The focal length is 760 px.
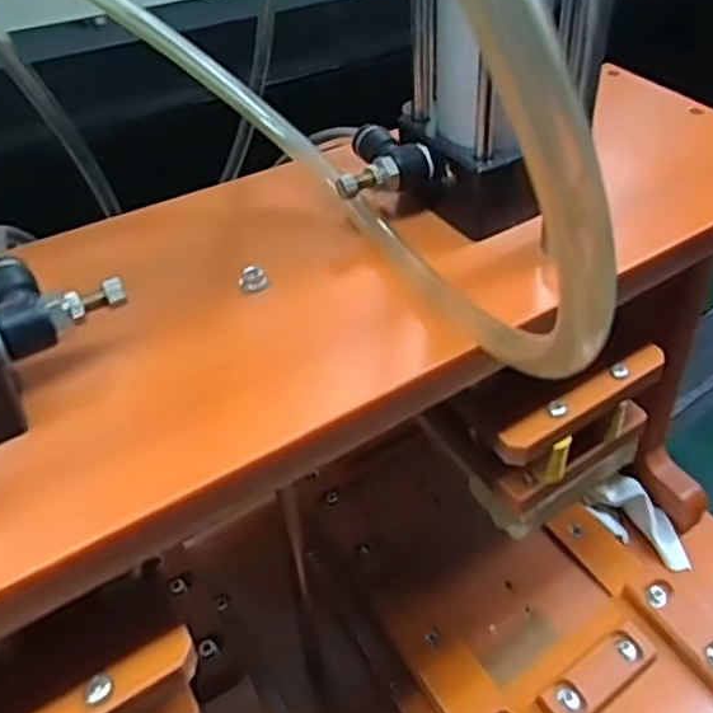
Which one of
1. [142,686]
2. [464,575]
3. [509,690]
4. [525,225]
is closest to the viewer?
[142,686]

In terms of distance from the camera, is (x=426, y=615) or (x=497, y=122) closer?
(x=497, y=122)

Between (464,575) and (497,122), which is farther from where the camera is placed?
(464,575)

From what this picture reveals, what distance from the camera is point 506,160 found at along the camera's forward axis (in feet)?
0.739

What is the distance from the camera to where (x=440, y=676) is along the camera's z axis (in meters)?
0.354

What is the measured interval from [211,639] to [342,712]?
85mm

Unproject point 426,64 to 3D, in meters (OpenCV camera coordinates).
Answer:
(0.022, -0.094, 0.232)

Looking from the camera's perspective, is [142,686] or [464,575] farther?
[464,575]

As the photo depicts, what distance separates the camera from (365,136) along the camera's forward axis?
25.3 cm

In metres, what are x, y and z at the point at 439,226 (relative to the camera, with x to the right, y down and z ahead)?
(0.028, -0.044, 0.249)

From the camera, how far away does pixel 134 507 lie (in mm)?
189

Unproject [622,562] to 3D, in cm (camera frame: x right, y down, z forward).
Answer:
(13.3, 10.1, 38.4)

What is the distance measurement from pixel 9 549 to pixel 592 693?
0.837 feet

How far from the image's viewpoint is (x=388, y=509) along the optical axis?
1.355 feet

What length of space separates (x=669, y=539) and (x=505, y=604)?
0.362ft

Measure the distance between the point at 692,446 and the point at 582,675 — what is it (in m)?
0.347

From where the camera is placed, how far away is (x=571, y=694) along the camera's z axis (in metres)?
0.334

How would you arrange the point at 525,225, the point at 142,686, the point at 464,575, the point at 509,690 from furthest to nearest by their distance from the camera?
the point at 464,575 > the point at 509,690 > the point at 525,225 > the point at 142,686

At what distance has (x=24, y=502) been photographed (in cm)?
18.6

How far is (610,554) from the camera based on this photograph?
0.388 metres

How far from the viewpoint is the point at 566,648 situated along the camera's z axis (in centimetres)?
35.2

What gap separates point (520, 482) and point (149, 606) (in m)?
0.124

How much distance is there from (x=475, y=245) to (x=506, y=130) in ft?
0.129
